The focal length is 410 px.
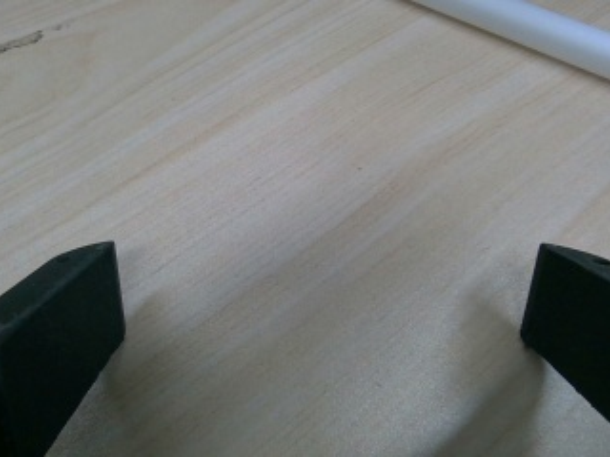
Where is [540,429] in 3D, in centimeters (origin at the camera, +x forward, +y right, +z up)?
(9.1, 5.0, -4.3)

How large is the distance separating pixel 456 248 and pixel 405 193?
20 mm

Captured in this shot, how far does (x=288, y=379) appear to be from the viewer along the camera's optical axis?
93 millimetres

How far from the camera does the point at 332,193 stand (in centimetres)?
11.5

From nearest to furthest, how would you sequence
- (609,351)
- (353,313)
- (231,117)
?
(609,351)
(353,313)
(231,117)

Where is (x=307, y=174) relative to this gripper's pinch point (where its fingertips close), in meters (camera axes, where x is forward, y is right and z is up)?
(0.005, -0.004, 0.022)

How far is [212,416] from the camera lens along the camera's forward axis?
0.289 feet

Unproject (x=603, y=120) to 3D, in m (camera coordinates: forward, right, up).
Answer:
(0.131, 0.092, 0.033)

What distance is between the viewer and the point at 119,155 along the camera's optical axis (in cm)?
11.7

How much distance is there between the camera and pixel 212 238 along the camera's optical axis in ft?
0.351

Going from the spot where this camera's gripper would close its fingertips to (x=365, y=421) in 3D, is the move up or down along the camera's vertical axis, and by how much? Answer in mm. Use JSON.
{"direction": "down", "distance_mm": 35}

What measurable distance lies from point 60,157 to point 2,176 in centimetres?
1.6

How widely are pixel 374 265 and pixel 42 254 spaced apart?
85mm

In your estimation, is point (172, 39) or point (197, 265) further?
point (172, 39)

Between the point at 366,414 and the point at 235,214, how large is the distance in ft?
0.192

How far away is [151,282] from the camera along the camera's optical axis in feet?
0.331

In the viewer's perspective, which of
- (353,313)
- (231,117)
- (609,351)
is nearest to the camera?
(609,351)

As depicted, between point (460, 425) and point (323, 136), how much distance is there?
0.083m

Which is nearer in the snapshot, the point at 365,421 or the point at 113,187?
the point at 365,421

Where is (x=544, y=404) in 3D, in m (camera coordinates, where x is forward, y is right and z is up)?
(0.093, 0.053, -0.039)

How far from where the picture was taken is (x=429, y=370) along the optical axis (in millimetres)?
95

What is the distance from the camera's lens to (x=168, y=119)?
12.4 cm

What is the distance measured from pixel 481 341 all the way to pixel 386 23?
0.112 m

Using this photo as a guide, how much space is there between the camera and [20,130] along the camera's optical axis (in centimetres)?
12.0

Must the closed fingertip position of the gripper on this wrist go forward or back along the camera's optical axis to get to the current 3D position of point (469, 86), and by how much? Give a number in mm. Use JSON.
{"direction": "forward", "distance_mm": 23}

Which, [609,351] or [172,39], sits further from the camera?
[172,39]

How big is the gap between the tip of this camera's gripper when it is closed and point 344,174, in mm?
23
